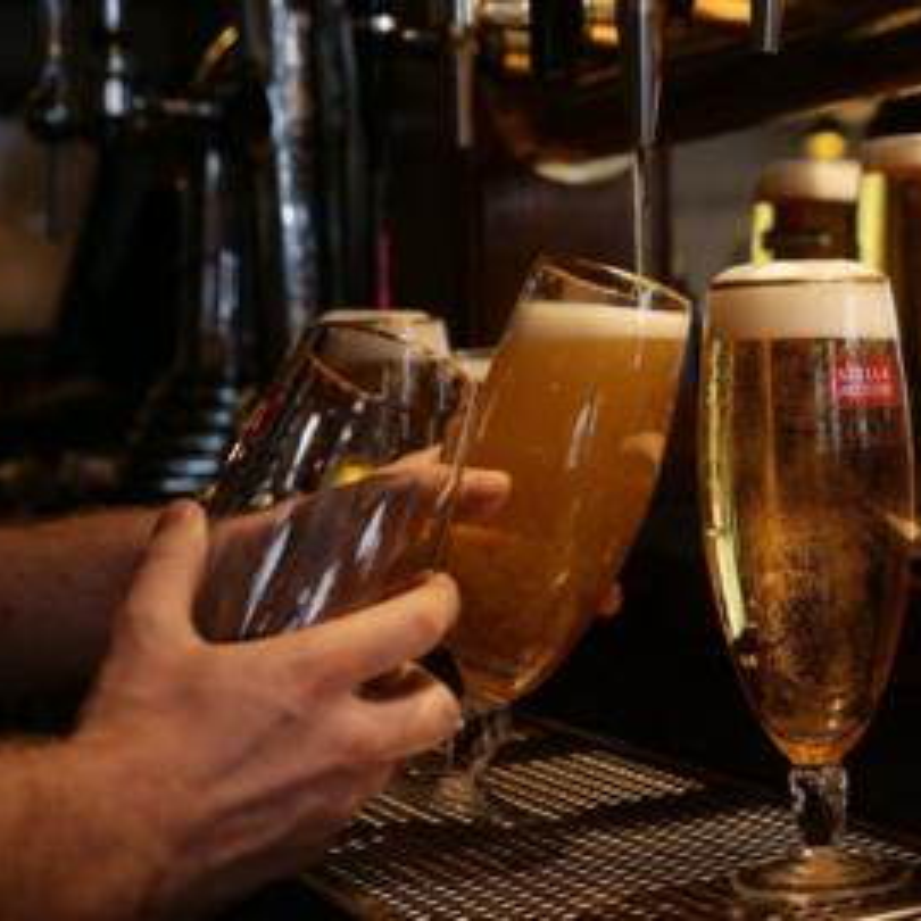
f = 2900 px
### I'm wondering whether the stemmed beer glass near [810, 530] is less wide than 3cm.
no

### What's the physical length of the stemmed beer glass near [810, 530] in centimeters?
22cm

